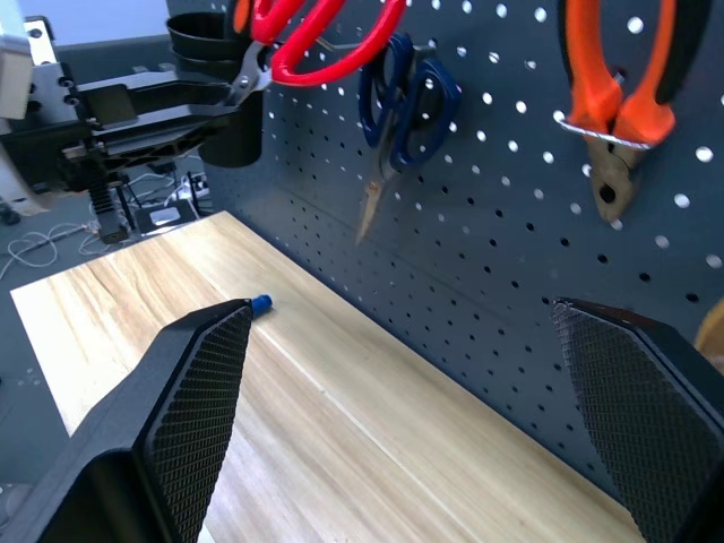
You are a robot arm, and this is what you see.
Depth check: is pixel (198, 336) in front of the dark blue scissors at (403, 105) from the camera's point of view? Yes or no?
yes

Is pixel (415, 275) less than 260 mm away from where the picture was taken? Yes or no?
no

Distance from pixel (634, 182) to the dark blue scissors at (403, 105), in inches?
Just about 5.5 in.

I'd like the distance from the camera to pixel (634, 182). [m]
Somewhere near 0.210 m.

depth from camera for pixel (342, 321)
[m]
Around 0.490 m.

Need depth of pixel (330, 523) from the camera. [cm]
32.0 cm.

